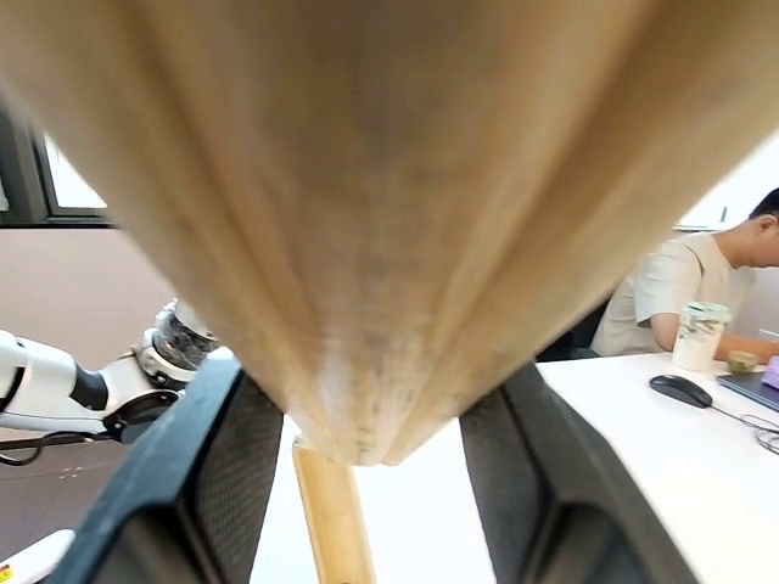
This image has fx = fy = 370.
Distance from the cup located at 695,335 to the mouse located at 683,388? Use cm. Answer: 17.1 centimetres
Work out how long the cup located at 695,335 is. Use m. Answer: 0.150 metres
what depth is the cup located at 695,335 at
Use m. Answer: 0.774 metres
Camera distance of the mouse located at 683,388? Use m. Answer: 0.675 metres
